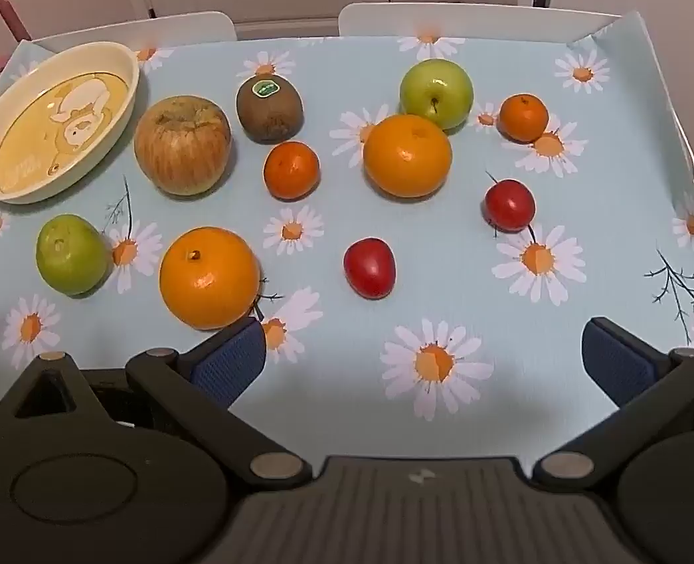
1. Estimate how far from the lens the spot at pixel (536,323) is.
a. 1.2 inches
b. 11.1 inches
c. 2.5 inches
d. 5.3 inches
b. 11.1 inches
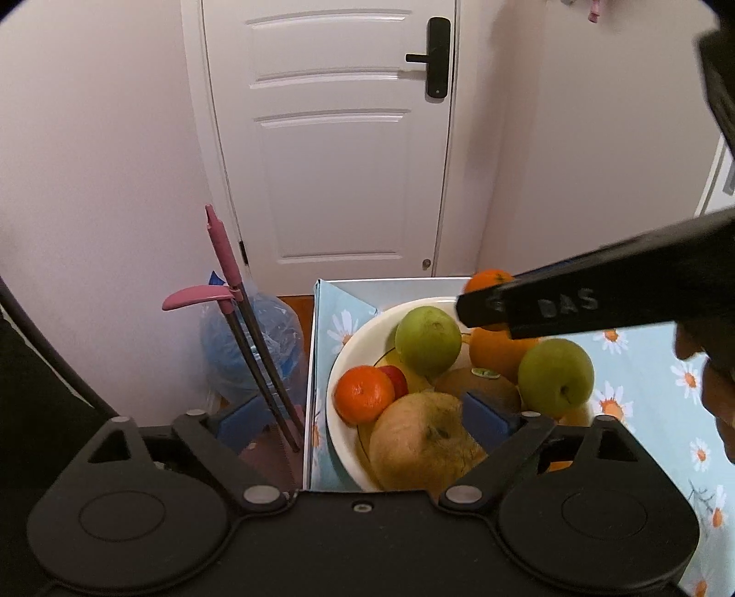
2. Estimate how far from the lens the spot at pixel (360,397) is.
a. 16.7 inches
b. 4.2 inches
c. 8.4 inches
c. 8.4 inches
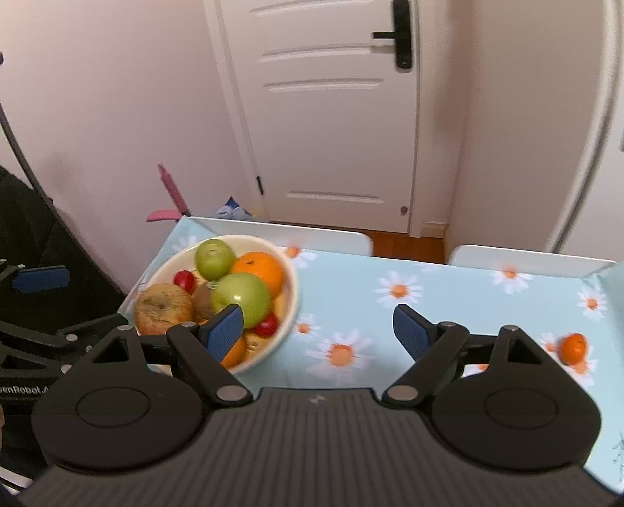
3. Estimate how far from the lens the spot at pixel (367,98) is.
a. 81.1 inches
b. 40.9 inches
b. 40.9 inches
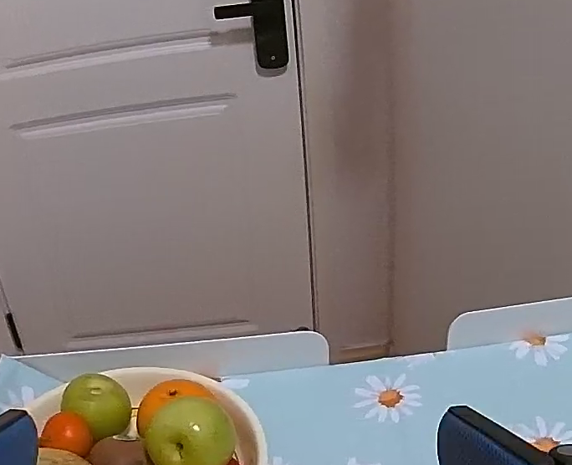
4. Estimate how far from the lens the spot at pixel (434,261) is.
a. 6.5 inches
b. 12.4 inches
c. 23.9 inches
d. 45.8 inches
d. 45.8 inches
